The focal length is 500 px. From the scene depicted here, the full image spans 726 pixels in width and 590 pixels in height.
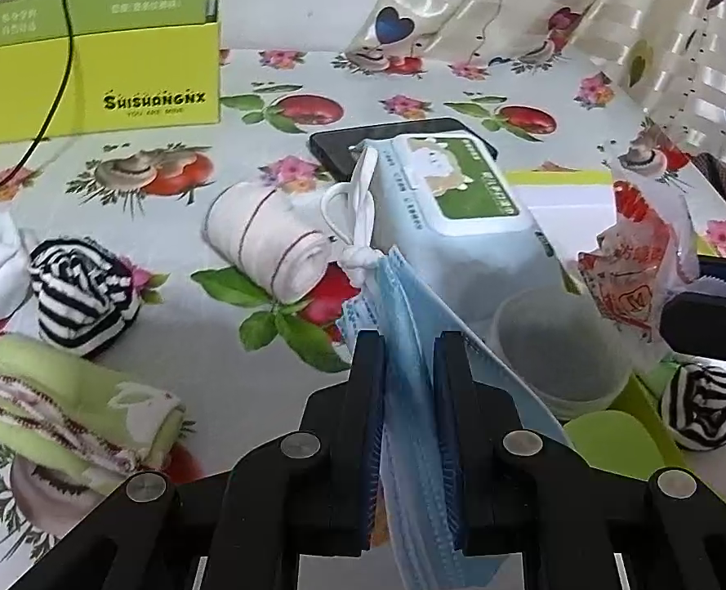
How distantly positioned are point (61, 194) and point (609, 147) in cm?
52.7

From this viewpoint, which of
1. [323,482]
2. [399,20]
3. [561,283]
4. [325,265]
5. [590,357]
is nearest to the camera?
[323,482]

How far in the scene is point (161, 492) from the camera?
7.2 cm

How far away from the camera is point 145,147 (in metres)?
0.386

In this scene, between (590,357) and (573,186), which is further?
(573,186)

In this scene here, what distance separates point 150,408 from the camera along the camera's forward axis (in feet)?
0.656

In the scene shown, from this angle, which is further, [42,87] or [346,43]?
[346,43]

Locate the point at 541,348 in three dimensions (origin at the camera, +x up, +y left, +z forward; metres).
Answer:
(-0.025, -0.078, 0.213)

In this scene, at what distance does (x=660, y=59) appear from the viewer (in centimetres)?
55.4

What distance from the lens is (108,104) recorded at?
379 mm

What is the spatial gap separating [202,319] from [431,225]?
0.136m

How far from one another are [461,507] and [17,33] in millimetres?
453

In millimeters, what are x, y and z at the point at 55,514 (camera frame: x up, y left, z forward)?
(-105, 140, 183)

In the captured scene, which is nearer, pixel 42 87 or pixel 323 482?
pixel 323 482

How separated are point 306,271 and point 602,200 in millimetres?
275

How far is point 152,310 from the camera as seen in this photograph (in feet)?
0.893

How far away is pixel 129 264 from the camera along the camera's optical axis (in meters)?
0.293

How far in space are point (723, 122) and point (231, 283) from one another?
85.9 cm

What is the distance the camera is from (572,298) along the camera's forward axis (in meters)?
0.234

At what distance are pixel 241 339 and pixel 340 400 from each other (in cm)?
18.1

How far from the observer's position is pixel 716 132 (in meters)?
0.701

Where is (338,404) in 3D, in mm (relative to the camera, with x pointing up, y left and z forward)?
(-21, 5, 97)

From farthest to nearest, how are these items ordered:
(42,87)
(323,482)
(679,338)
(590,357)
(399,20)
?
(399,20)
(42,87)
(590,357)
(679,338)
(323,482)
